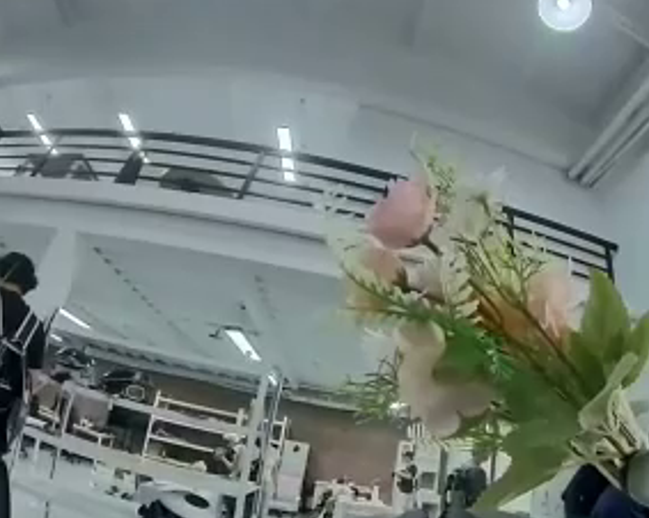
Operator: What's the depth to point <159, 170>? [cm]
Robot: Depth: 370.9 centimetres.
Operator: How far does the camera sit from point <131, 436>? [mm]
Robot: Roughly 7032 millimetres.
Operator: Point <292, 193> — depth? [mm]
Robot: About 3354 millimetres from the camera.
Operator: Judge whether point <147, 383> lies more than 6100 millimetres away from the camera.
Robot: No.
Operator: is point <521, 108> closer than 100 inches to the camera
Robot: No.
